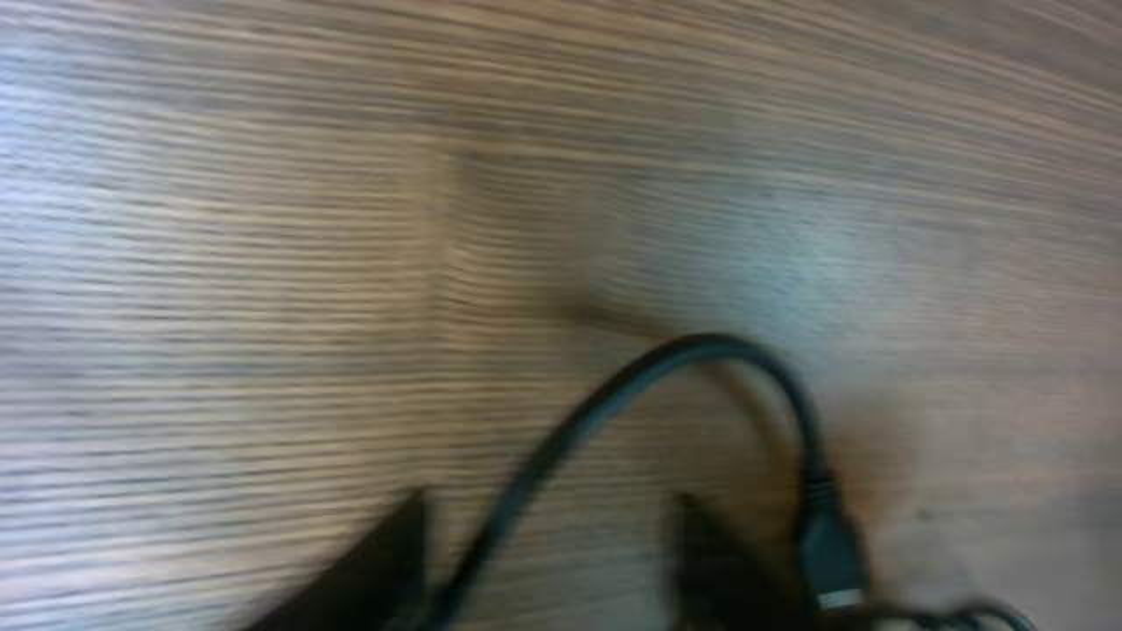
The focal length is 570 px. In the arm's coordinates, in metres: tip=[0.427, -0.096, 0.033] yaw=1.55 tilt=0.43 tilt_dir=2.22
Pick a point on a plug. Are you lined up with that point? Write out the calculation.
Plug: pixel (828, 540)
Spot straight below the gripper: (494, 421)
Error right in the picture ≈ 0.105 m
Error up in the picture ≈ -0.051 m
Picture right, in the arm's axes = (cos(yaw), sin(yaw)) = (cos(1.55), sin(1.55)) = (0.021, 1.000)
Picture up, in the arm's axes = (-sin(yaw), cos(yaw)) = (-1.000, 0.021)
Move = error right * picture right + error up * picture up = 0.105 * (0.021, 1.000) + (-0.051) * (-1.000, 0.021) = (0.053, 0.104) m
Goal = tip + move = (0.427, -0.096) + (0.053, 0.104) = (0.480, 0.008) m
Distance to move = sqrt(0.053^2 + 0.104^2) = 0.117 m
Lined up (within 0.02 m)? 0.117 >= 0.02, so no
